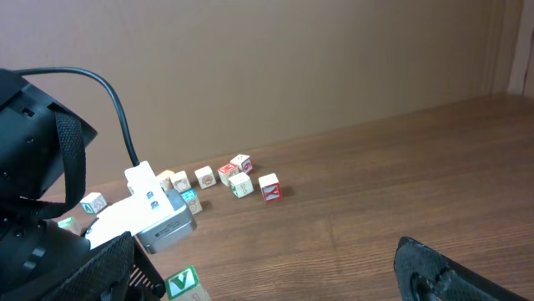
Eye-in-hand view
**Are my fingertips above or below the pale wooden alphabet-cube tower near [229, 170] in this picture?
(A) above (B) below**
B

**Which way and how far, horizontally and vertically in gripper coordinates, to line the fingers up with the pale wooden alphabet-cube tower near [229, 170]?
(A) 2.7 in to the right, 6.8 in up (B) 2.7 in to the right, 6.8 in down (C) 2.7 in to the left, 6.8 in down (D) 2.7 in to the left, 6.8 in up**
C

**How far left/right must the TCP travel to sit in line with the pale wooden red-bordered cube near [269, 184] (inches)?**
0.3 in to the right

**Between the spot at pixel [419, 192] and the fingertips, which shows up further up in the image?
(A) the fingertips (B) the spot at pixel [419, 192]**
B

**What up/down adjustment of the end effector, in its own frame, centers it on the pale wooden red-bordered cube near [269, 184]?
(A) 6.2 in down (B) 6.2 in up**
A

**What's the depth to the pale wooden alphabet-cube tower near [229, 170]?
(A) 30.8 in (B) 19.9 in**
B

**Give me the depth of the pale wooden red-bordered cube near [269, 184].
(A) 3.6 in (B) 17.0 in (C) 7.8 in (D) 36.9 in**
B

